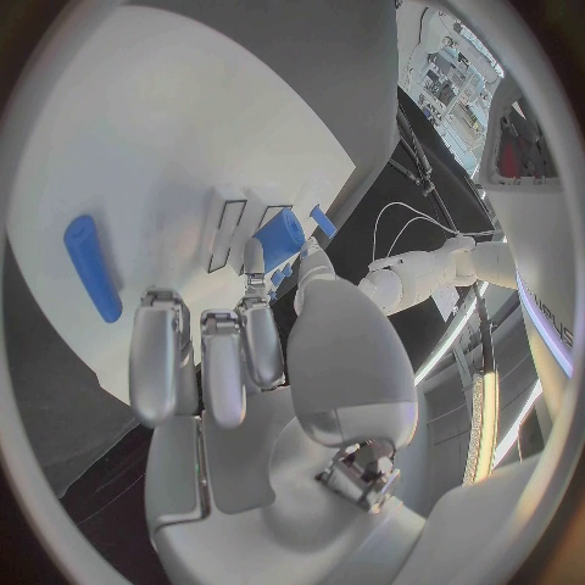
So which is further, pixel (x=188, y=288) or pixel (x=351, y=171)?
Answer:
Pixel (x=351, y=171)
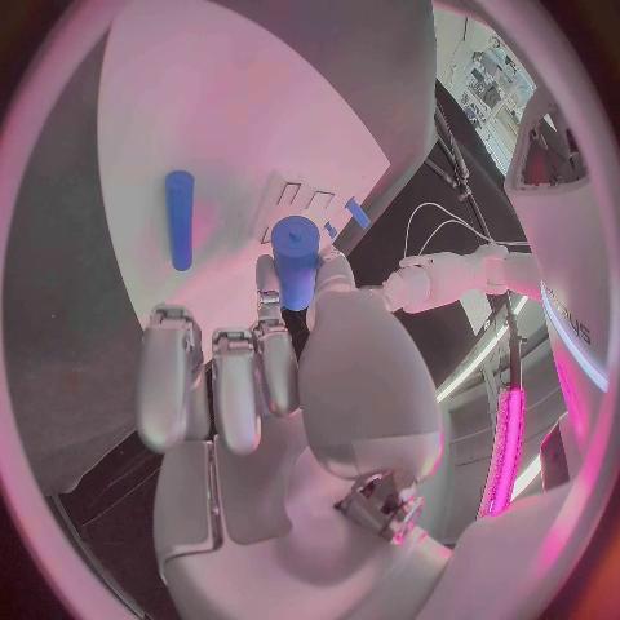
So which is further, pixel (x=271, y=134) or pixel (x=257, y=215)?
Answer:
Pixel (x=257, y=215)
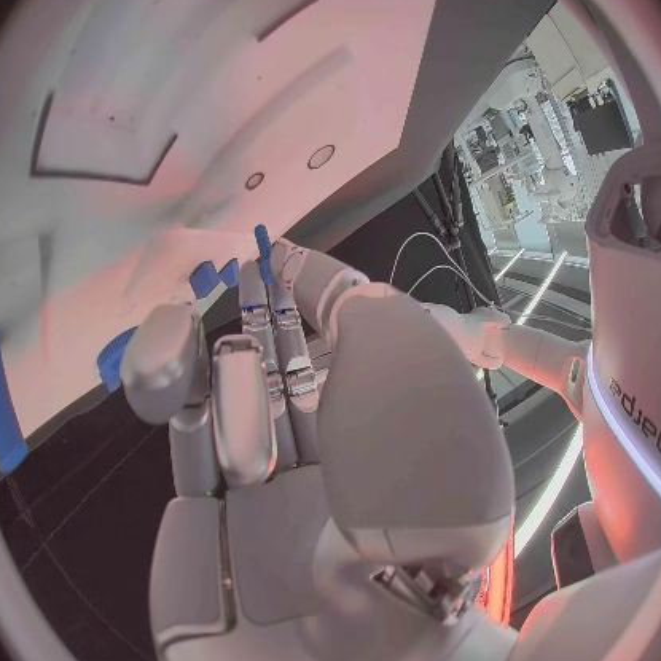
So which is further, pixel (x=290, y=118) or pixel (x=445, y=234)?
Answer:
Pixel (x=445, y=234)
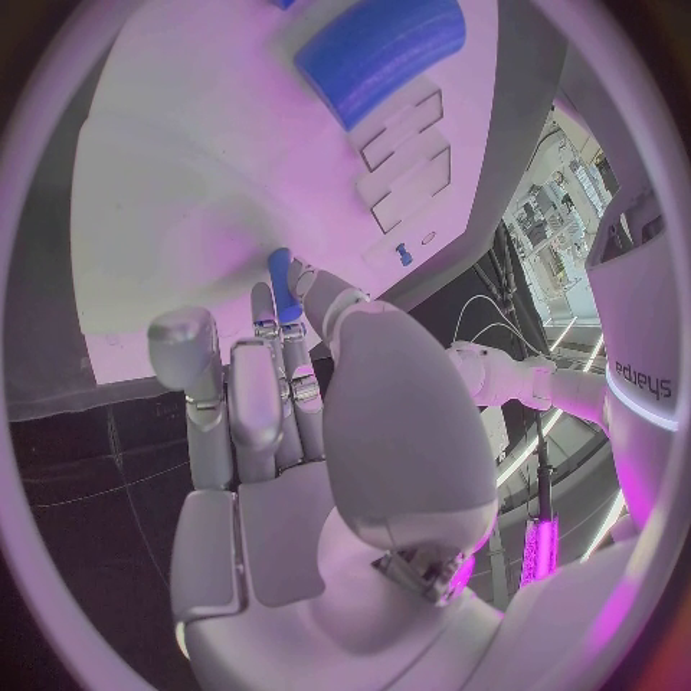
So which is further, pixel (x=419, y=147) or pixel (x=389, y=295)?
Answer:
Pixel (x=389, y=295)
